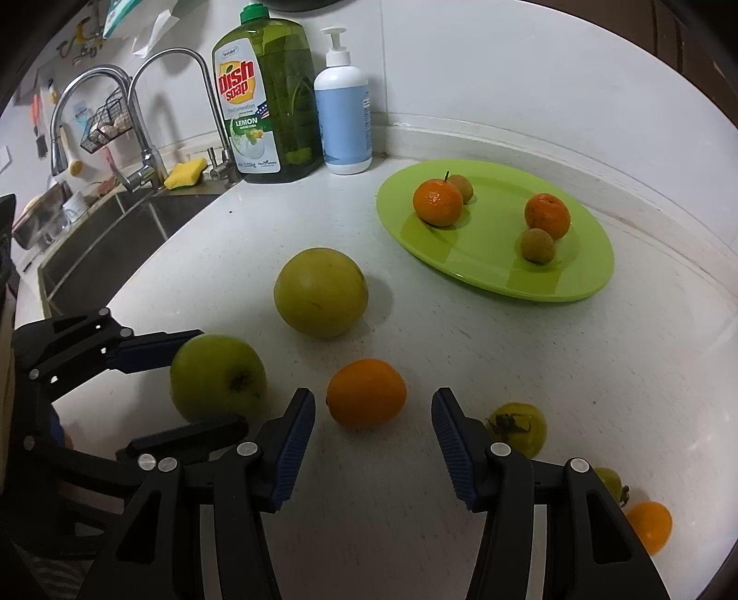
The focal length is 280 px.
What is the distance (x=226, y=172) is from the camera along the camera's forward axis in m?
0.343

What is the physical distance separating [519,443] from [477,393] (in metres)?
0.043

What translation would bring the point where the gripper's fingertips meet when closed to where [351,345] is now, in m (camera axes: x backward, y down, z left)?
(-0.033, -0.020, 0.014)

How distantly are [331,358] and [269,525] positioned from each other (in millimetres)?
97

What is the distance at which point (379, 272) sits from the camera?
0.199 m

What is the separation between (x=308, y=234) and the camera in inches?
9.28

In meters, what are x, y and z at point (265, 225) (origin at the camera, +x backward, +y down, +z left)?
(-0.251, -0.089, 0.104)

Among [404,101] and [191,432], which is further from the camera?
[404,101]

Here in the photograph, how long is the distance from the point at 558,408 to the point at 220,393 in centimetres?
16.9

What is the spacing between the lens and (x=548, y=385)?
13.7cm

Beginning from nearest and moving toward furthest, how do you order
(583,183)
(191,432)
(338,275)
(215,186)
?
(191,432), (338,275), (583,183), (215,186)

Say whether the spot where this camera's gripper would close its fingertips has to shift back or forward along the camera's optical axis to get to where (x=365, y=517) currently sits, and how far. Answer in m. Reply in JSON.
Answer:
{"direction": "back", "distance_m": 0.025}

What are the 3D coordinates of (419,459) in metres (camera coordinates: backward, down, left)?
(-0.120, 0.067, -0.022)

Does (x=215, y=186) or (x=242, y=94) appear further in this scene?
(x=215, y=186)

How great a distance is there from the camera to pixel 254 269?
0.211 meters

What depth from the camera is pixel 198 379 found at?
100 millimetres

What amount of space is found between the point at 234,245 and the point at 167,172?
49.7 cm

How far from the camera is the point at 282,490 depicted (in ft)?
0.227

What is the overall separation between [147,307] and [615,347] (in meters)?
0.377

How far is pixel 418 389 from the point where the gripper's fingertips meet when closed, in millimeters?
26

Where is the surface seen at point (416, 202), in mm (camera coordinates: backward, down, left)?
(-213, -92, -35)

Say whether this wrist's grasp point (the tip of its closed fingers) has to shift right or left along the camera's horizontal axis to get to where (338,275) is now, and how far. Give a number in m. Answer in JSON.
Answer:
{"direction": "left", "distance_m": 0.018}

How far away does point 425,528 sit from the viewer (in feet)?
0.325

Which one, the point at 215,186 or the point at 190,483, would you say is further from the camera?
the point at 215,186

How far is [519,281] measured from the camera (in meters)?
0.167

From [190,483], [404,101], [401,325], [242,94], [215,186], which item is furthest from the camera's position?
[215,186]

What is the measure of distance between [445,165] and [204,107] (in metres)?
0.482
